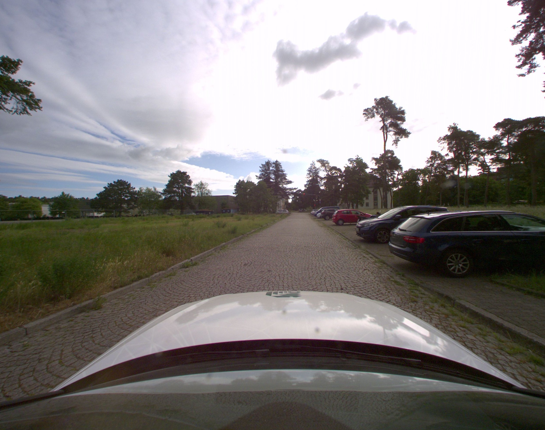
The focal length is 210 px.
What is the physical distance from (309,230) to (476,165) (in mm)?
59889

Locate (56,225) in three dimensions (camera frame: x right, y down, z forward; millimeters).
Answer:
(-21171, 976, 21583)

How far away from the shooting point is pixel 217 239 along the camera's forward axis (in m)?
10.6

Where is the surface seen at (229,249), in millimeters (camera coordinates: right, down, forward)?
(-1770, 1402, 8890)

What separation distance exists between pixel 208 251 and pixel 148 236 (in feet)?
10.8

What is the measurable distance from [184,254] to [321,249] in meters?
4.85

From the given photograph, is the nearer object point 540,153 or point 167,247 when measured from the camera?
point 167,247

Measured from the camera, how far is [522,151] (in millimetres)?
39693

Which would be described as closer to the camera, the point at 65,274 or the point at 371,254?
the point at 65,274

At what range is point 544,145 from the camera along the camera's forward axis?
39066 mm

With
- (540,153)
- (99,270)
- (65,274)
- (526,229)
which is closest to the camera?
(65,274)

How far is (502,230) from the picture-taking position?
4.45 m

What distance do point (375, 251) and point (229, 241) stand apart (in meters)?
6.78

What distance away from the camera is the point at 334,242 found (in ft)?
31.6

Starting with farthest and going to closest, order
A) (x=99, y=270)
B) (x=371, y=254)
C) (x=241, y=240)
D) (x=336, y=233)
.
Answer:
(x=336, y=233) → (x=241, y=240) → (x=371, y=254) → (x=99, y=270)

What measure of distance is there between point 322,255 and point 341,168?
58.5 metres

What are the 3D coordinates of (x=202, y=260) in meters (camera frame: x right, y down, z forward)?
(-2.34, 1.51, 7.24)

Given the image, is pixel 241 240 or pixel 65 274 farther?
pixel 241 240

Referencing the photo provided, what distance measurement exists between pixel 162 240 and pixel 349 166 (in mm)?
71654

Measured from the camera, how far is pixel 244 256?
718 centimetres

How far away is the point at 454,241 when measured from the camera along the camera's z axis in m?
4.55

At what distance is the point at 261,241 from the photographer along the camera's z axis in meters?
10.5

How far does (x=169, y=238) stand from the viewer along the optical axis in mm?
9273
